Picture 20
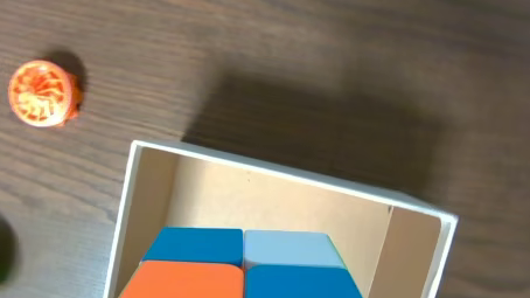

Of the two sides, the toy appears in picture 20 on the left.
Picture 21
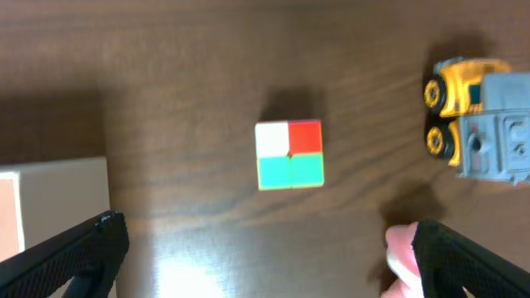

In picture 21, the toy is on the right.
